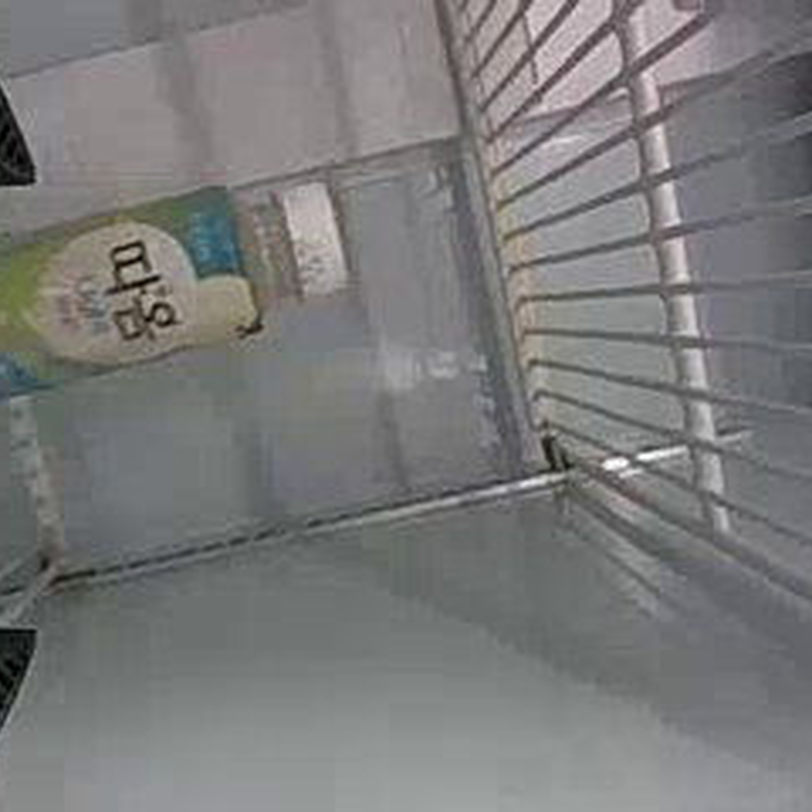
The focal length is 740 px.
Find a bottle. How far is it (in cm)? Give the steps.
Position in the image: (69, 302)
Edges: (43, 232), (81, 376)
Size in the image = √((81 - 43)² + (376 - 232)²) = 149 px
Physical size ≈ 5.1 cm
Distance = focal length × physical size / size in the image = 740 × 5.1 / 149 = 25.3 cm
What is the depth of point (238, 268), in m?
0.244
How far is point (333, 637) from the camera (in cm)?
26.3
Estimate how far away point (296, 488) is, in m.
0.438
